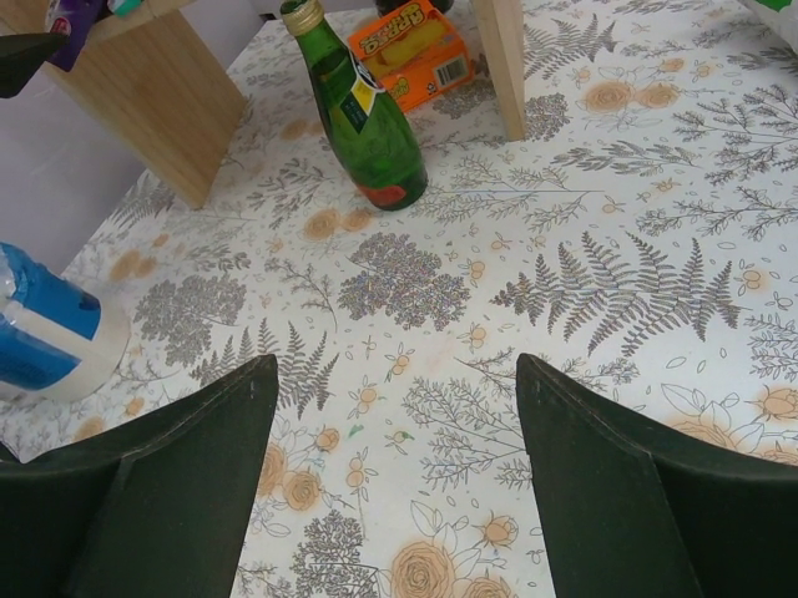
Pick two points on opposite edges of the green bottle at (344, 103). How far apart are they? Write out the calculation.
Physical size ≈ 5.2 cm
Opposite edges: (320, 116), (381, 86)
Apparent size = √((381 − 320)² + (116 − 86)²) = 68 px
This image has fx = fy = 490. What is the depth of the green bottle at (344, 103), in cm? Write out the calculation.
Distance = focal length × physical size / apparent size = 490 × 5.2 / 68 = 37.5 cm
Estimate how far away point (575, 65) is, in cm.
46.6
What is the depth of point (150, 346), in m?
0.50
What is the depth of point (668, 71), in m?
0.42
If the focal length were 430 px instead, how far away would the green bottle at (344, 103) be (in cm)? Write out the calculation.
Distance = focal length × physical size / apparent size = 430 × 5.2 / 68 = 32.9 cm
